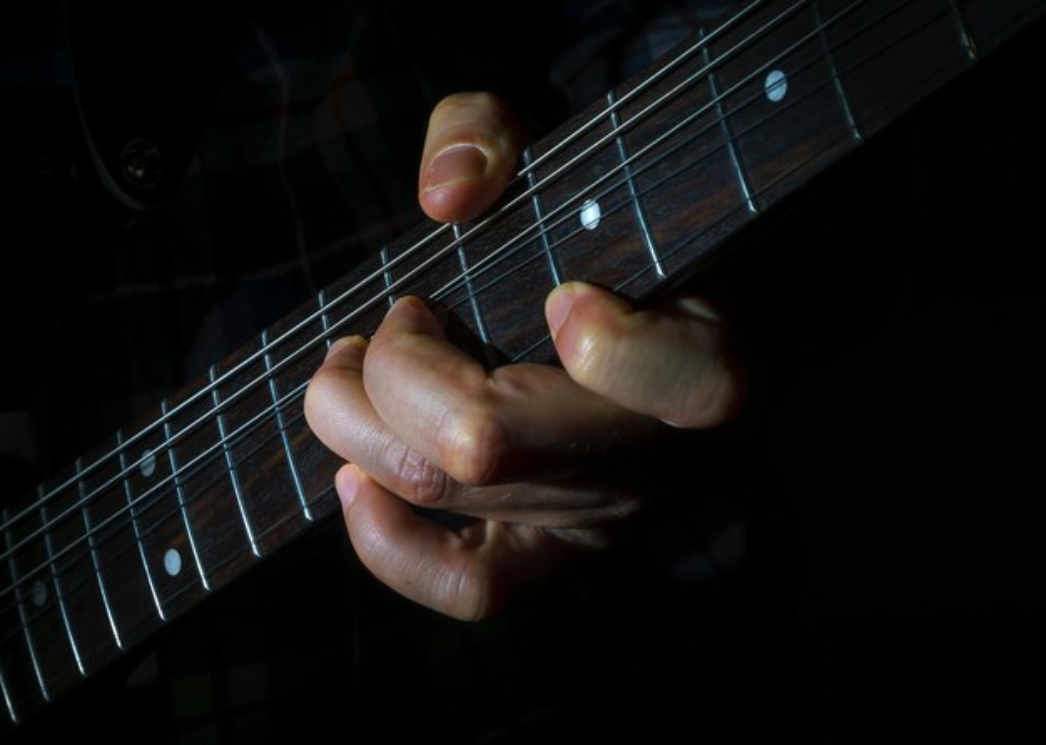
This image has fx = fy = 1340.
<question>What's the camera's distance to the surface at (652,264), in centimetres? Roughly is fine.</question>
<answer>Approx. 28 centimetres.</answer>
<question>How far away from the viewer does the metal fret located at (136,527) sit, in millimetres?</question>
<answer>Approx. 363 millimetres.</answer>
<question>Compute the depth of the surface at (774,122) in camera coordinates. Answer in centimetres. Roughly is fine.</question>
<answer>Approx. 26 centimetres.</answer>
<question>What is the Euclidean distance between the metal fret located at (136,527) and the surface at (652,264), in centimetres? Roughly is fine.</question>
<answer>Approx. 17 centimetres.</answer>
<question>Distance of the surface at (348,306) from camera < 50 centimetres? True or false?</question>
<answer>True.</answer>
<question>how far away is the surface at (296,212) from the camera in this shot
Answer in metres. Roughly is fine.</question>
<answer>Approx. 0.48 metres.</answer>
